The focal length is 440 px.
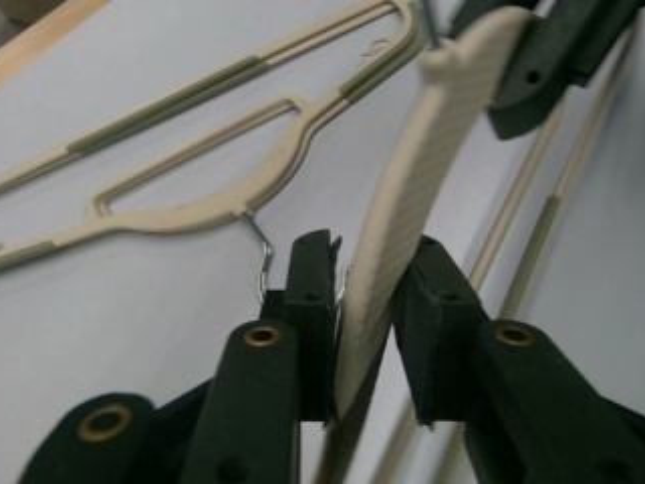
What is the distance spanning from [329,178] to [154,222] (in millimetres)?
108

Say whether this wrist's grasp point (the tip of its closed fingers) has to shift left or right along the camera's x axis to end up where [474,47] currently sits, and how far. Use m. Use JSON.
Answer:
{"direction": "right", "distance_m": 0.023}

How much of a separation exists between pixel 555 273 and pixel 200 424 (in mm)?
205

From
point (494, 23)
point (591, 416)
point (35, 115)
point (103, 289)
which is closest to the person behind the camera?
point (591, 416)

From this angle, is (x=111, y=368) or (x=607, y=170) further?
(x=607, y=170)

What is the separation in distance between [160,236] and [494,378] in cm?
22.7

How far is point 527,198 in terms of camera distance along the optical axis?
0.789 ft

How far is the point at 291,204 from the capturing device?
0.847ft

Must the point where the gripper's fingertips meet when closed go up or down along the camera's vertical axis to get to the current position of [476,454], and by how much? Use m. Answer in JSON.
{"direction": "down", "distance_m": 0.028}

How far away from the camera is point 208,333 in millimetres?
219

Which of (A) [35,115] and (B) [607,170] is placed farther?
(A) [35,115]

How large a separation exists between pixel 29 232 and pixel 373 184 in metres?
0.22

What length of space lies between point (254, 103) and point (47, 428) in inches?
9.09

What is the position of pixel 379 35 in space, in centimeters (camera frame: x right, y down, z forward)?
(4.5, -16.1, 34.0)

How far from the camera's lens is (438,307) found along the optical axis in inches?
3.02

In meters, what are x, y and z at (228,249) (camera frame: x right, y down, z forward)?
(-0.053, 0.004, 0.245)

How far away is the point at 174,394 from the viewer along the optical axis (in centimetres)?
20.3

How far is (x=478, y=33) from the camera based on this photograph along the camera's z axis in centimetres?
9.1

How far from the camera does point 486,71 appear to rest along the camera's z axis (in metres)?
0.09

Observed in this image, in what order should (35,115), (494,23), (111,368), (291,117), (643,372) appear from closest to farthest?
(494,23) → (643,372) → (111,368) → (291,117) → (35,115)

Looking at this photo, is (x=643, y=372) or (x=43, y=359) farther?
(x=43, y=359)

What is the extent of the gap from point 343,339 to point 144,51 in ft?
1.21

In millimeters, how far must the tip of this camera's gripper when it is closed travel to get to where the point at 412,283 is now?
27

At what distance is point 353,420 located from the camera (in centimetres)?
9.0

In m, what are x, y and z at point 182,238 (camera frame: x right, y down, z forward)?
(-0.081, -0.002, 0.253)

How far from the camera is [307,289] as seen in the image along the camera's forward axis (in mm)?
83

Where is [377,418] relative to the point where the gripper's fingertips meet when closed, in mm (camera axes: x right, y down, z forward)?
(15, 68, 75)
